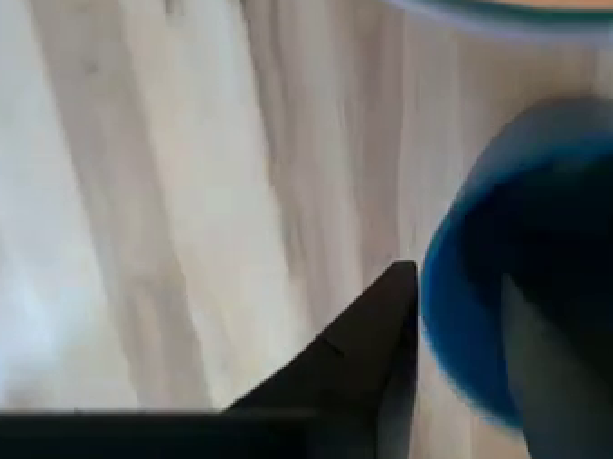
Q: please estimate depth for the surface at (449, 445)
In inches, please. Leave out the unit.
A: 10.9
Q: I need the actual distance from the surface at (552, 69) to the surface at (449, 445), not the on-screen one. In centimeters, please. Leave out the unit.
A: 18.1
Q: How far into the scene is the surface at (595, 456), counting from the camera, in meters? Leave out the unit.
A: 0.063
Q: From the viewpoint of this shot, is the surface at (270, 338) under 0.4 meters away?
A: yes
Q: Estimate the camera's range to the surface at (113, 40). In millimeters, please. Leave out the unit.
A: 254
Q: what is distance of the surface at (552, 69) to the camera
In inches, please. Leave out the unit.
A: 7.7
